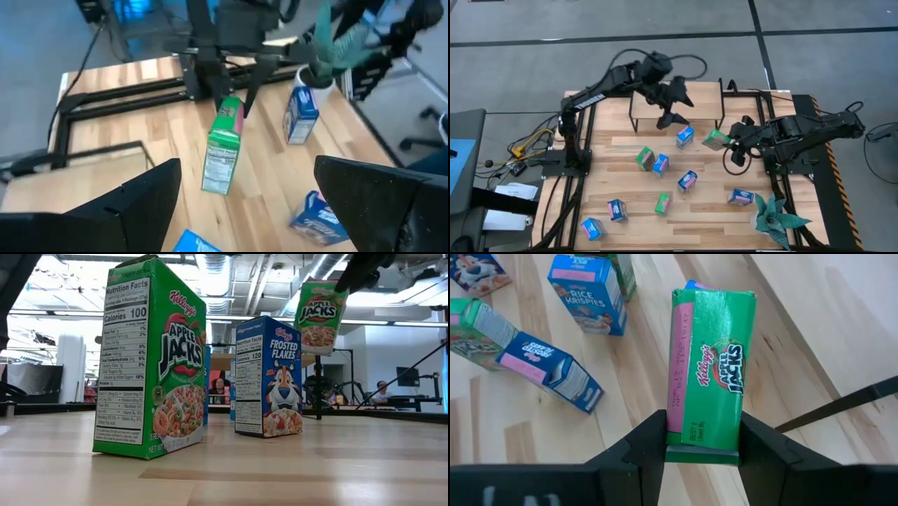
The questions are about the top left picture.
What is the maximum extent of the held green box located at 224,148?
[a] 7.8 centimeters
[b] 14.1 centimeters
b
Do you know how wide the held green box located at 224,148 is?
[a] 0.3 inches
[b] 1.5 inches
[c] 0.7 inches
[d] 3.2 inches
b
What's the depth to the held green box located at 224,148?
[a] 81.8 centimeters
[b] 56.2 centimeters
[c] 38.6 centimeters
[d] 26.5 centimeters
d
